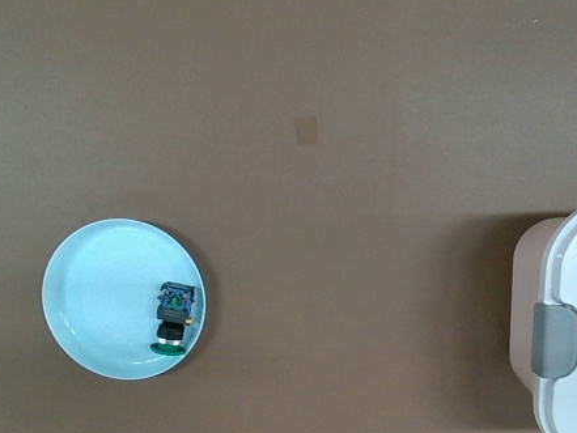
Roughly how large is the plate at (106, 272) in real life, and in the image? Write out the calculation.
Real size ≈ 18.3 cm
Opposite edges: (42, 298), (204, 298)
Size in the image = 204 − 42 = 162 px
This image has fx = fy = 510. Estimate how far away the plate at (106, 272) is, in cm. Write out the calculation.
Depth = focal length × real size ÷ size in the image = 510 × 18.3 ÷ 162 = 57.6 cm
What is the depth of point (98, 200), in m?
0.563
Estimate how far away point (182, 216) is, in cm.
56.4
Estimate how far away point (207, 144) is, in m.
0.550
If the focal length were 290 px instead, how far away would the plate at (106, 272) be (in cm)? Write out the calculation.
Depth = focal length × real size ÷ size in the image = 290 × 18.3 ÷ 162 = 32.8 cm
